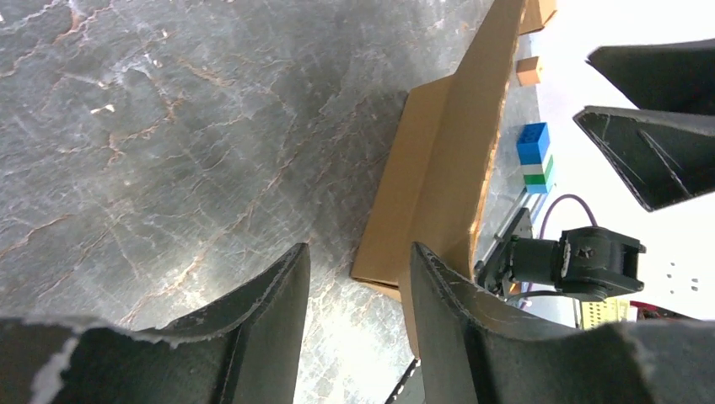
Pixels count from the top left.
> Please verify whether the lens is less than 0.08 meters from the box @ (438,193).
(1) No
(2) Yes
1
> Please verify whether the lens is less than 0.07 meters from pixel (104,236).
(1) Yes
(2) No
2
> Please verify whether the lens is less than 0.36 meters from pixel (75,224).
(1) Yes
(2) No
1
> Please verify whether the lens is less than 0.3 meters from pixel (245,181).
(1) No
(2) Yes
2
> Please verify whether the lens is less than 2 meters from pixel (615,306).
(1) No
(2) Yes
2
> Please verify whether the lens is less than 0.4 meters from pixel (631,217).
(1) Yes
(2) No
2
